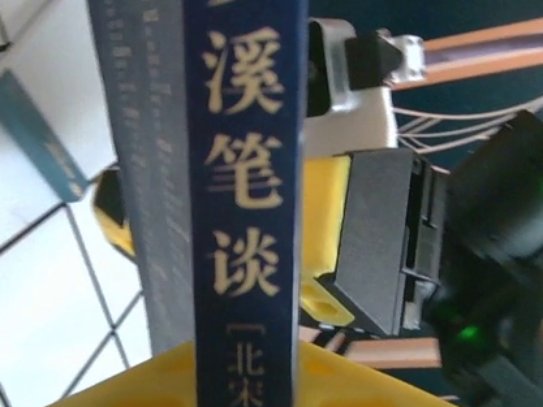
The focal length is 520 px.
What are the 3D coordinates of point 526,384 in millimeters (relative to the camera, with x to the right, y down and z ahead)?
(111, 79, 234)

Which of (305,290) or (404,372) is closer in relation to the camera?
(305,290)

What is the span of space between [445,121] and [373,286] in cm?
41.9

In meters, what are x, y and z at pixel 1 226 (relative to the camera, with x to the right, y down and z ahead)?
(-0.145, 0.013, 0.268)

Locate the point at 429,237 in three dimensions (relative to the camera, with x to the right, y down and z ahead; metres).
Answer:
(0.055, 0.012, 0.186)

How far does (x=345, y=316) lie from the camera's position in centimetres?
15.6

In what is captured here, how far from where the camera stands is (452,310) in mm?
248

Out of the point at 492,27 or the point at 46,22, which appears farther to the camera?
the point at 492,27

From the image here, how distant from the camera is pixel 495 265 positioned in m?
0.24

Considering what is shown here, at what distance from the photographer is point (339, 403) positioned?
7.2 cm

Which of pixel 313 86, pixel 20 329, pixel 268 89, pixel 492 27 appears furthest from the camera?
pixel 492 27

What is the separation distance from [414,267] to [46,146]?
0.22 metres

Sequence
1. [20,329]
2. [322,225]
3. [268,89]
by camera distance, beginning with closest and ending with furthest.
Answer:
[268,89] → [322,225] → [20,329]

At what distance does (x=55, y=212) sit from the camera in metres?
0.31

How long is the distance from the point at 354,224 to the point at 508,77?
432 millimetres

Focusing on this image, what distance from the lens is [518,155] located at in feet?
0.76

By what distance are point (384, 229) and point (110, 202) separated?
96 mm

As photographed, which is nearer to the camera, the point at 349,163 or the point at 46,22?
the point at 349,163

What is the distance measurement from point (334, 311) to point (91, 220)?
0.24 meters

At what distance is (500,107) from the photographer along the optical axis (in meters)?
0.52

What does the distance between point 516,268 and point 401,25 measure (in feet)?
1.08

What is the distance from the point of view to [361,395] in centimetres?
7.2

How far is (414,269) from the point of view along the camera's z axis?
0.17 meters
